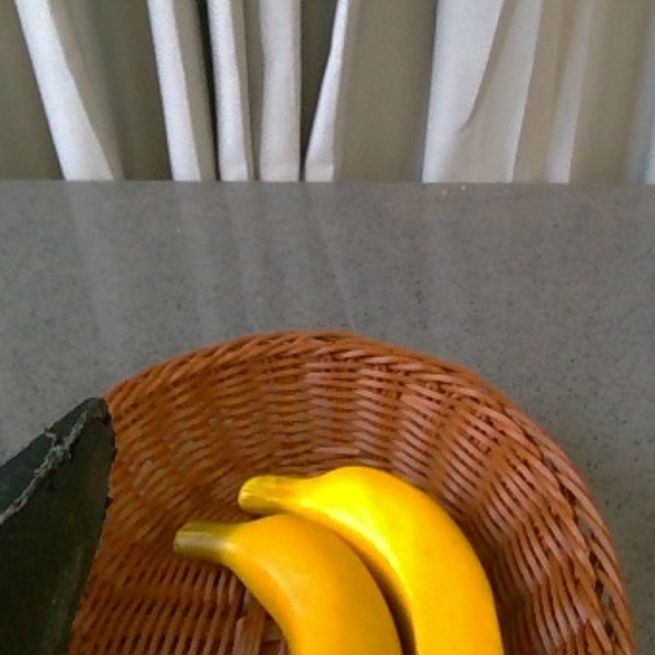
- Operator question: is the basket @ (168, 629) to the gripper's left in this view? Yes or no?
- Yes
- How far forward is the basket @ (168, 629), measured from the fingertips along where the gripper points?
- About 116 mm along the axis.
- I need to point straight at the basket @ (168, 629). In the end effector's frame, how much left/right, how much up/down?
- Shift 90 mm left and 219 mm down.
